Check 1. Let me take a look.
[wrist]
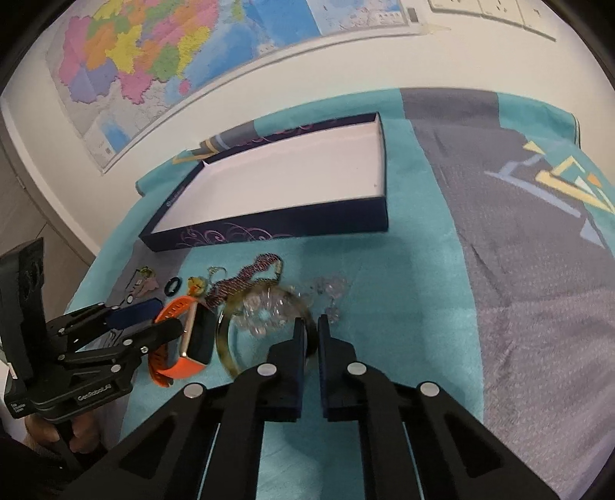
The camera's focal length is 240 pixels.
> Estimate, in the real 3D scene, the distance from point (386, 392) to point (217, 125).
500 millimetres
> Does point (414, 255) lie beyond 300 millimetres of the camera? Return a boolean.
false
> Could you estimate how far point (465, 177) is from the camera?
167 millimetres
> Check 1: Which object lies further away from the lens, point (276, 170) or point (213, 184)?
point (213, 184)
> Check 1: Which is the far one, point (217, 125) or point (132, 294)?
point (217, 125)
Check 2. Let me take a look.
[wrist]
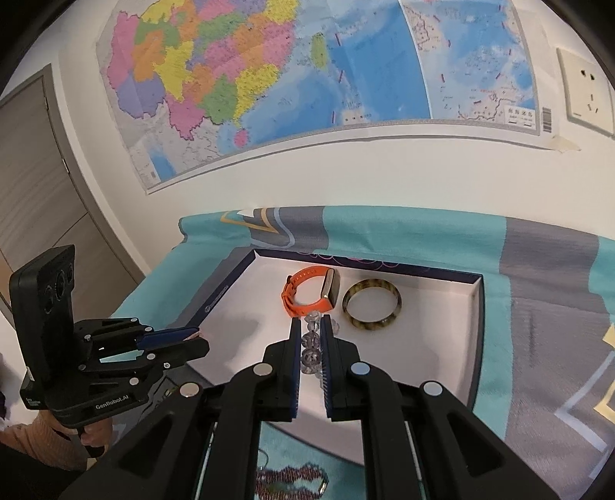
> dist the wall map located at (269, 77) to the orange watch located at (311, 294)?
290 millimetres
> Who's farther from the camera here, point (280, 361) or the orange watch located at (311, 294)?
the orange watch located at (311, 294)
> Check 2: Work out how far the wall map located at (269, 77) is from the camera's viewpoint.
233 millimetres
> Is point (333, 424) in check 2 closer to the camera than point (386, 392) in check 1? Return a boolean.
false
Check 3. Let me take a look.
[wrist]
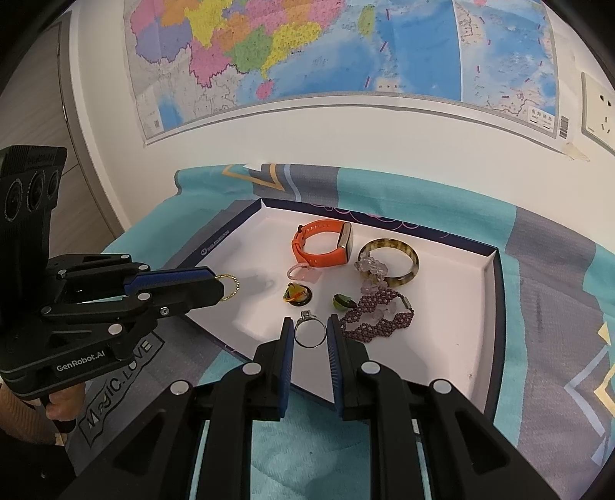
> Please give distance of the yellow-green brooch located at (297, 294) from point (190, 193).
423 millimetres
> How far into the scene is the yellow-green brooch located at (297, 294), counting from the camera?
202 millimetres
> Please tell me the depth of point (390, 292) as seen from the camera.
189 millimetres
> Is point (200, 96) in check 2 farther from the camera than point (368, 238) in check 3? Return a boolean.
true
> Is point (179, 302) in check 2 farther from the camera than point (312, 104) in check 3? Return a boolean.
true
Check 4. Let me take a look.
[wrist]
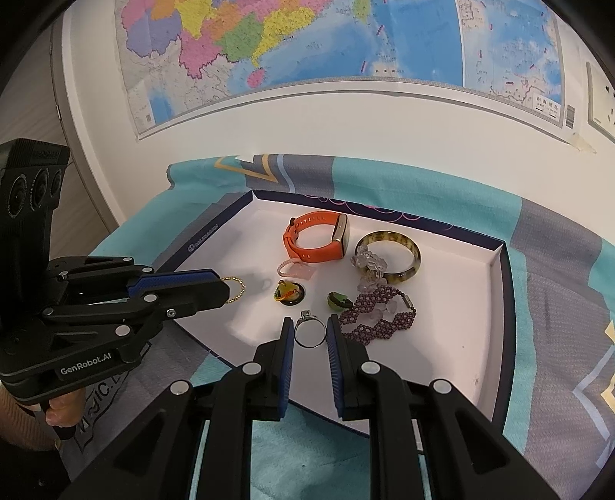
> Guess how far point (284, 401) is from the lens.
71 millimetres
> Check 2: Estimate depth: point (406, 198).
276 millimetres
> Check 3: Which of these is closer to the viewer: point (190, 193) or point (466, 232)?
point (466, 232)
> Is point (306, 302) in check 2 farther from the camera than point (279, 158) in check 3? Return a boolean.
false
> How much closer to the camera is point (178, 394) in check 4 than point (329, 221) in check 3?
205 millimetres
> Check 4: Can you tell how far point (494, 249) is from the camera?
173 millimetres
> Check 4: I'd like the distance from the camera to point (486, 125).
171 millimetres
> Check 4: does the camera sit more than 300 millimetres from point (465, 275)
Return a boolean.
false
